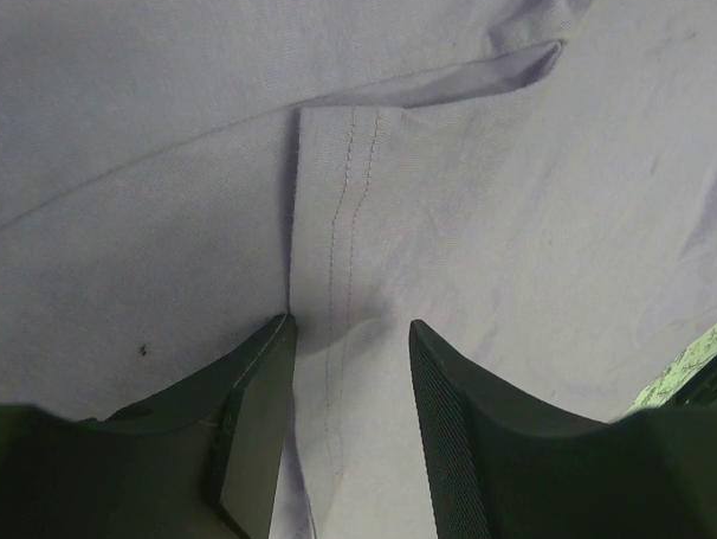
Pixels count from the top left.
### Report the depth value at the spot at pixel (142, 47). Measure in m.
0.098 m

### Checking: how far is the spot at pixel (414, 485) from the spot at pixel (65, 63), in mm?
225 mm

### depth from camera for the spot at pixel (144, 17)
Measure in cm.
9.6 cm

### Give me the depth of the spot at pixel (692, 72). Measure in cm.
21.3 cm

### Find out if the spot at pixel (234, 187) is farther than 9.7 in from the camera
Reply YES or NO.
NO

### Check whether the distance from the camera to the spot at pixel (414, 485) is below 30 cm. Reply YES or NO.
YES

